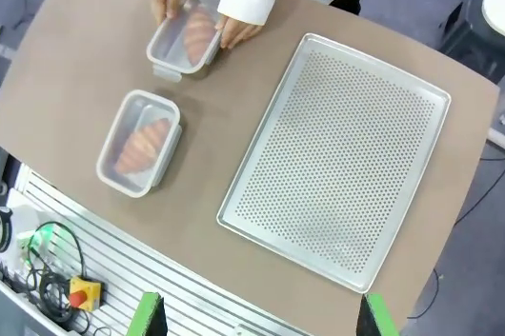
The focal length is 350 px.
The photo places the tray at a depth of 61 cm.
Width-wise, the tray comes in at 31 cm.
